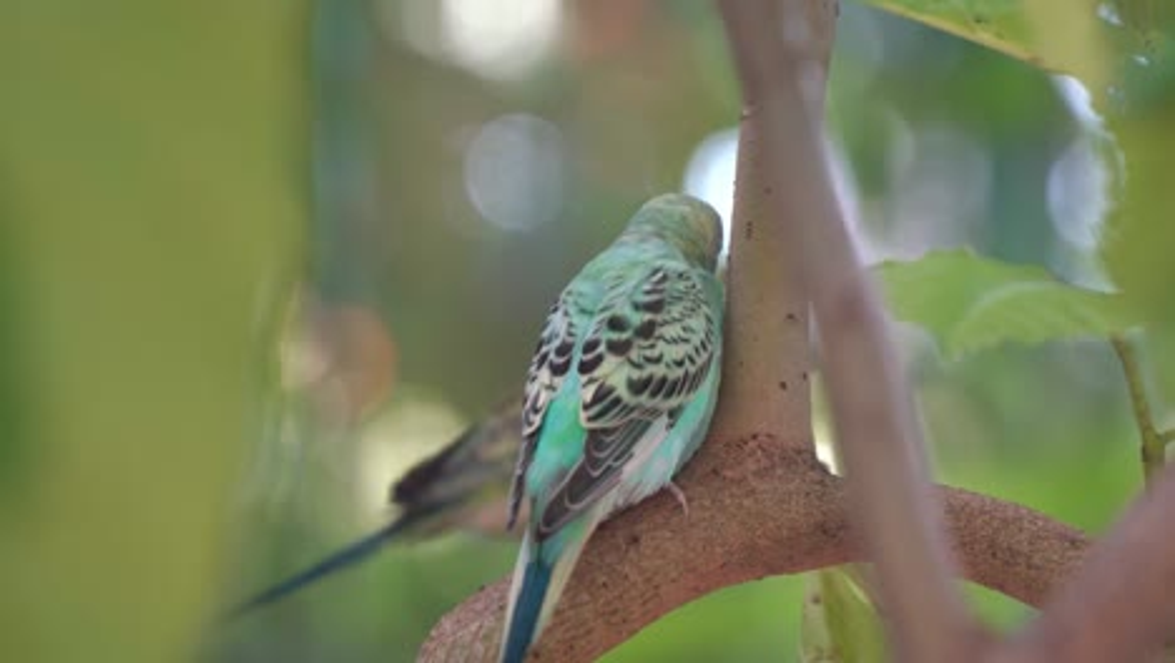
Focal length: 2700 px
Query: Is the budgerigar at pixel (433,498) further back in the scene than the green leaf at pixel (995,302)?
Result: yep
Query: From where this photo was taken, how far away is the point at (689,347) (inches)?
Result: 31.8 inches
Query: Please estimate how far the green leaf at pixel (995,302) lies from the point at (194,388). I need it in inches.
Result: 14.9 inches
